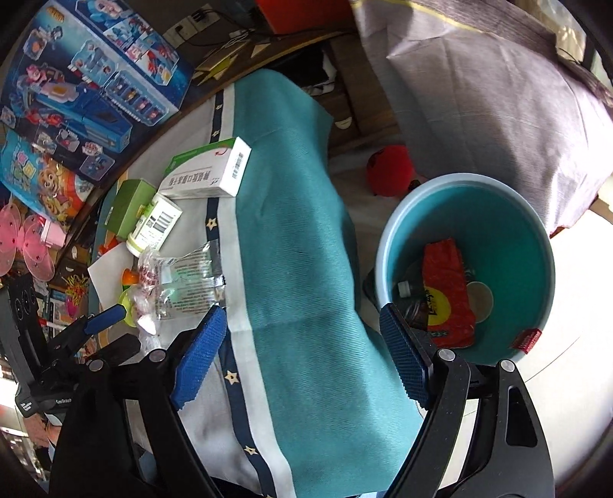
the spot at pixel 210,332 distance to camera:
0.10 metres
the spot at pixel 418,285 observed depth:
0.38 metres
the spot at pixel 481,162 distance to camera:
0.25 metres
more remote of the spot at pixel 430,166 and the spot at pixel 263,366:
The spot at pixel 430,166
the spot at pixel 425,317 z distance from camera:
0.33 metres
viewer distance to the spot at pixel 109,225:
0.30 metres
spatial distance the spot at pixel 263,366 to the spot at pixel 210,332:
0.13 metres
